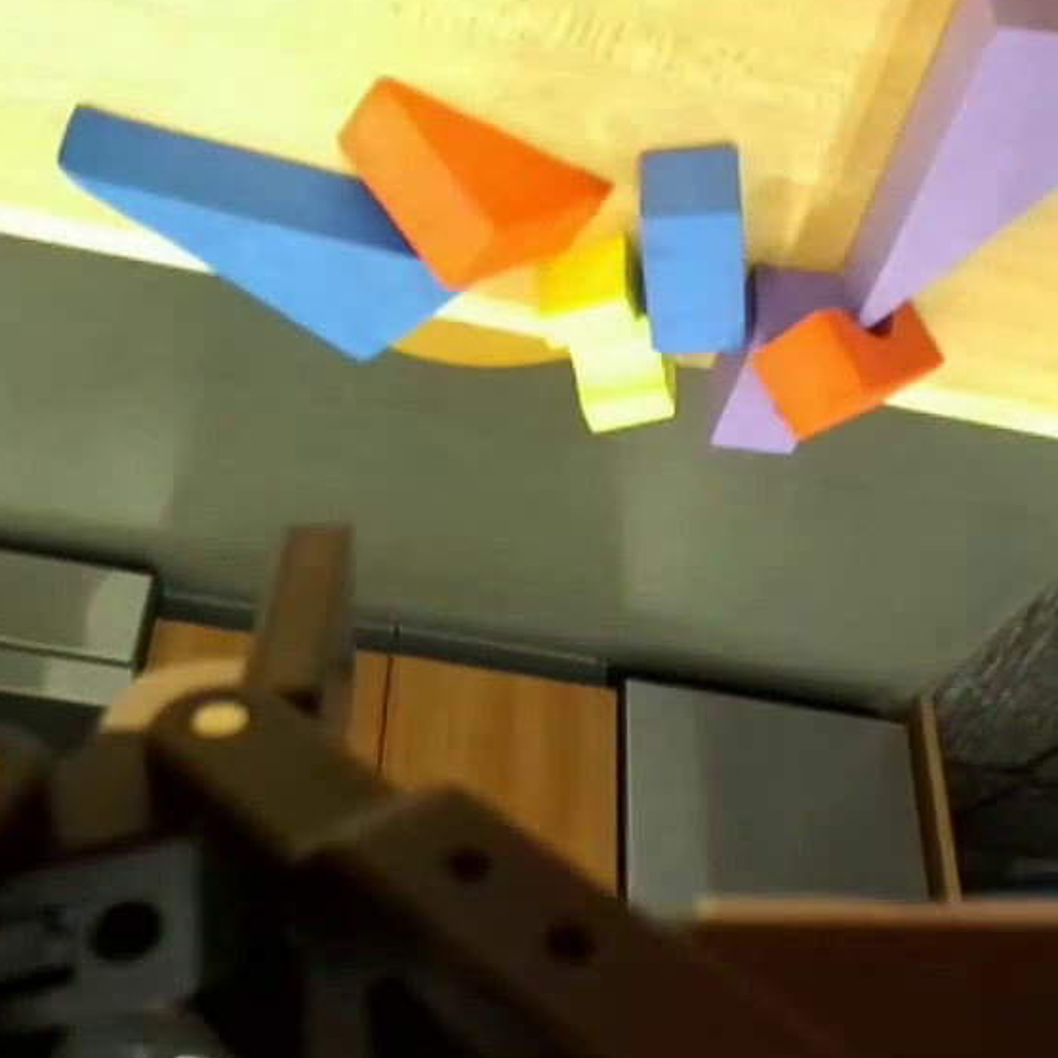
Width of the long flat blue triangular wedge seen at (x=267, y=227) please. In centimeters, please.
5.1 centimeters.
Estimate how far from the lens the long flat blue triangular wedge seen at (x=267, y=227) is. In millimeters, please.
513 millimeters.
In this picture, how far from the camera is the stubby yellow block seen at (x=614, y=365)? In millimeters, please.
562 millimeters.
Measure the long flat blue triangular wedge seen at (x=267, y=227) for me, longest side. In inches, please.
5.8 inches.
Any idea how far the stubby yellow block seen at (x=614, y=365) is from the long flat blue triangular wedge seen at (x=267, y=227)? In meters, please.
0.149 meters.
